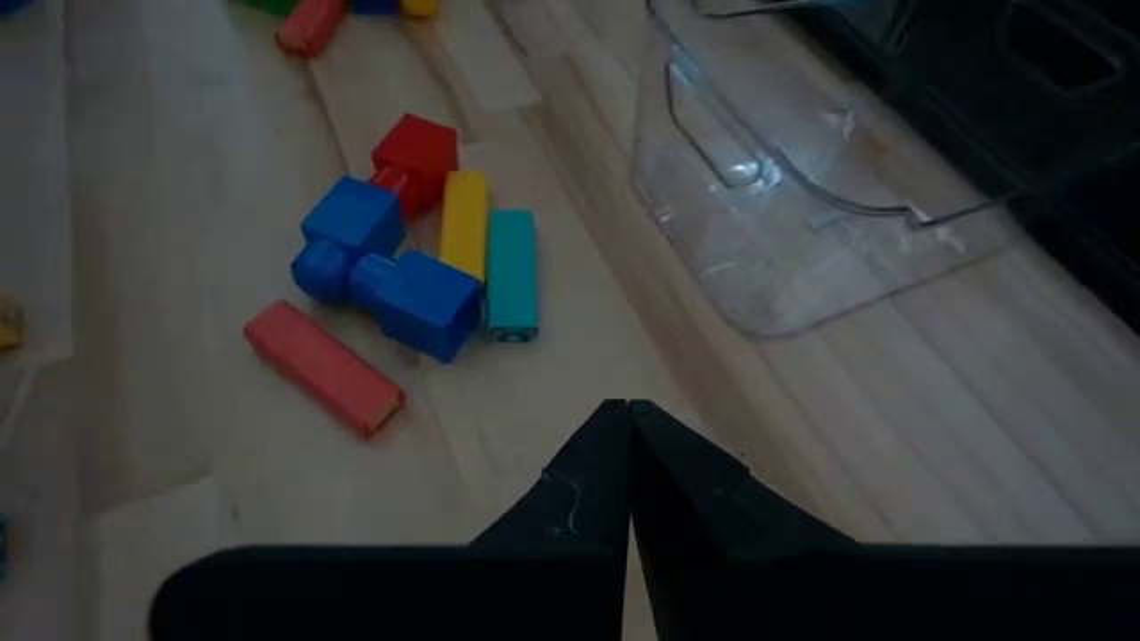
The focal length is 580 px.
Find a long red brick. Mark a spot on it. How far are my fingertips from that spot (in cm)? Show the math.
Where the fingertips would meet: pixel (630, 421), depth ~ 10.9 cm
Long red brick: pixel (325, 367), depth ~ 24.9 cm
Ahead = object depth - fingertip depth = 24.9 - 10.9 = 14.0 cm
Right of the fingertips ~ -11.9 cm
Down from the fingertips ~ 0.1 cm
Total distance = sqrt(ahead**2 + right**2 + down**2) = sqrt(14.0**2 + (-11.9)**2 + 0.1**2) = 18.4 cm
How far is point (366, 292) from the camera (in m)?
0.26
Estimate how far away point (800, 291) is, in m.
0.32
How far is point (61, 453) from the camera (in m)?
0.23
